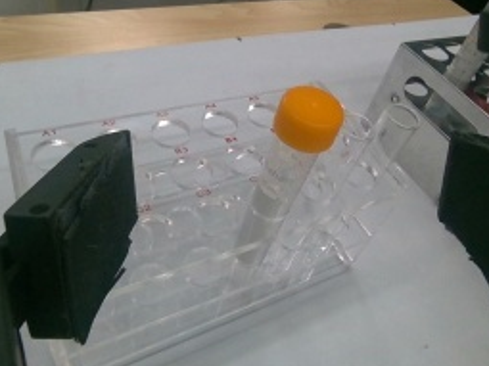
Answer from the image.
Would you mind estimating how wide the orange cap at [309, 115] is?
2 cm.
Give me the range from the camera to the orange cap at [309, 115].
13 cm.
